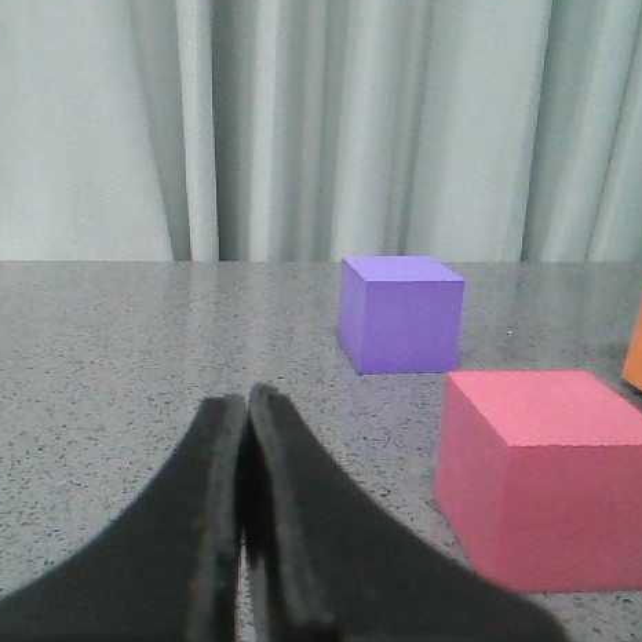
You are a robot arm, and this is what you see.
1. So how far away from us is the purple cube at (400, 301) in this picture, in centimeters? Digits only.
40.4
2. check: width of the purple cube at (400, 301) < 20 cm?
yep
